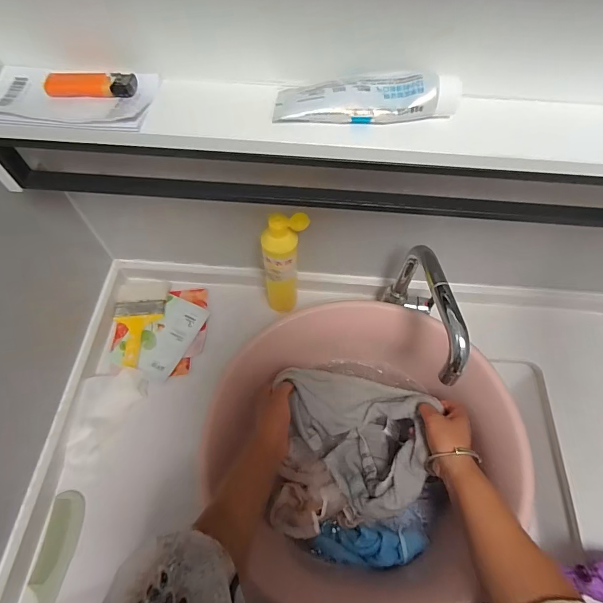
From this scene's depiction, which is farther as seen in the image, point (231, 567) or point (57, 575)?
point (57, 575)

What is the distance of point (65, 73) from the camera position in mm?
365

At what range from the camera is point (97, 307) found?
0.674 metres

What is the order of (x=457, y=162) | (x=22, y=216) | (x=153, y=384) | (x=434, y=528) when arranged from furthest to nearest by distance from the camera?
(x=153, y=384) > (x=434, y=528) > (x=22, y=216) > (x=457, y=162)

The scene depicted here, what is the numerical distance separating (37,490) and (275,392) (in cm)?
35.9

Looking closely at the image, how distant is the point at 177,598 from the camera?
0.329 metres

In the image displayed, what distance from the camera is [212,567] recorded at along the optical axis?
0.349 metres

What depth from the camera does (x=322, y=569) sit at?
527mm

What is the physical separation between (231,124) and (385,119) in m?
0.144

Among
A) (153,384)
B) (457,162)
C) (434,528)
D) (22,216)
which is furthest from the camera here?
(153,384)

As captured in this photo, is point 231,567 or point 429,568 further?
point 429,568

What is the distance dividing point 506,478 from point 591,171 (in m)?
0.377

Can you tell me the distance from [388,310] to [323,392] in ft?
0.551

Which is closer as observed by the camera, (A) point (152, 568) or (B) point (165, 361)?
(A) point (152, 568)

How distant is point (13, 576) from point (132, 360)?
0.314 m

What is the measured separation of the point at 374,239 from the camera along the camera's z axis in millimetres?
664

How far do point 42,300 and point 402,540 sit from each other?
64.0 cm

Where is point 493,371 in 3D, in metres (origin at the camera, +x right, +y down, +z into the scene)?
(0.270, 0.099, 0.533)

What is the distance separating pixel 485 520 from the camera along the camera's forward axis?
406 millimetres

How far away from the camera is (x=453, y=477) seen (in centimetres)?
45.2

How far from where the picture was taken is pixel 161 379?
64.3cm

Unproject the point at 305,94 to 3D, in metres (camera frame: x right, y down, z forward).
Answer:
(0.003, -0.190, 0.349)

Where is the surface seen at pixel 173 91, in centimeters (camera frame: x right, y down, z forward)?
(-12.9, -21.1, 38.1)
